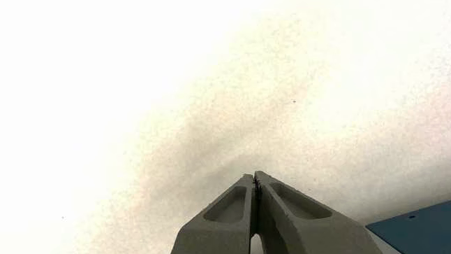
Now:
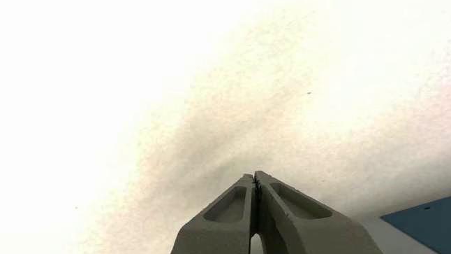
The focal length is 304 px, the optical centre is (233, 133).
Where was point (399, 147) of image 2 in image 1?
[385, 155]
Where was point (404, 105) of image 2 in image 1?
[389, 113]
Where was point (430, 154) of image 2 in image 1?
[416, 162]
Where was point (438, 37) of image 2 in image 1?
[423, 45]
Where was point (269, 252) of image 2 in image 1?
on the gripper
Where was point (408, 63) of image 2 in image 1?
[393, 71]
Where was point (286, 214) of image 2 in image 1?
on the gripper
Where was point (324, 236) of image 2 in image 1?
on the gripper
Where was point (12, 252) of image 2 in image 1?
out of view
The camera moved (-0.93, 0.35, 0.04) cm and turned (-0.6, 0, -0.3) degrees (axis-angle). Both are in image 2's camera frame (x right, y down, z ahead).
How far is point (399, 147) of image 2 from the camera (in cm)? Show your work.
In image 1: (385, 155)
Lens distortion: small
Corrected for the turn = (385, 155) rotated by (0.6, 0, 0.3) degrees = (385, 153)
Shift in x = 385 - 399 = -14 px
Pixels from centre = 385 - 233 = 152 px
Depth = (focal length * move right - pixels from centre * move ahead) / shift = (304 * (-0.93) - 152 * 0.04) / (-14) = (-282.72 - 6.08) / (-14) = -288.8 / (-14) = 20.6 cm
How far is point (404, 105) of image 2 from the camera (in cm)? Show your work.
In image 1: (389, 113)
Lens distortion: small
Corrected for the turn = (389, 113) rotated by (0.6, 0, 0.3) degrees = (389, 111)
Shift in x = 389 - 404 = -15 px
Pixels from centre = 389 - 233 = 156 px
Depth = (focal length * move right - pixels from centre * move ahead) / shift = (304 * (-0.93) - 156 * 0.04) / (-15) = (-282.72 - 6.24) / (-15) = -288.96 / (-15) = 19.3 cm
